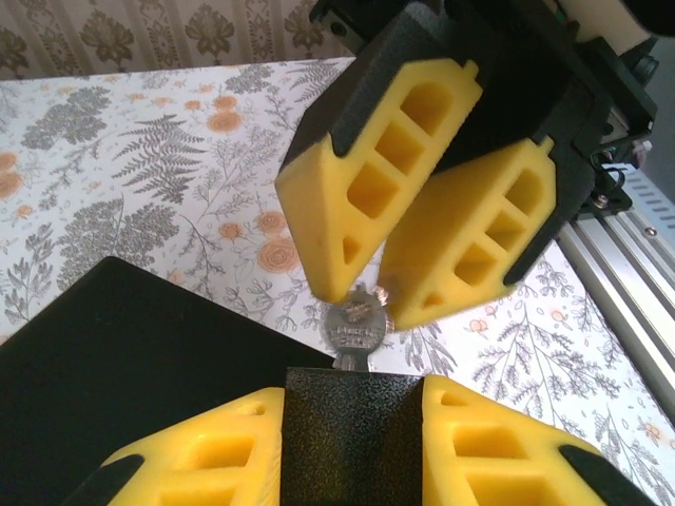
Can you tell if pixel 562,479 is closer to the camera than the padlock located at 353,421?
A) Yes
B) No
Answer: A
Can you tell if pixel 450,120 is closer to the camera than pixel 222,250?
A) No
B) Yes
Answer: B
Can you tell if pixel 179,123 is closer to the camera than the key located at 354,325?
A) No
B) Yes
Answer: A
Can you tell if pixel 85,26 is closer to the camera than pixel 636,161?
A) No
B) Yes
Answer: A
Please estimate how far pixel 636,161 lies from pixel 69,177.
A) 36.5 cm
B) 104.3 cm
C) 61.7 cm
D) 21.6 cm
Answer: C
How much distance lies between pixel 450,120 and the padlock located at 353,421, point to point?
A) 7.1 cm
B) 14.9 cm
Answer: A
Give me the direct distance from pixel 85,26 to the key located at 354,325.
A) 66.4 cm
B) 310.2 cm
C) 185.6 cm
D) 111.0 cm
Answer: A
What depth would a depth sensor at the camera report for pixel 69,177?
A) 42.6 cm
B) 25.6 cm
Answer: A
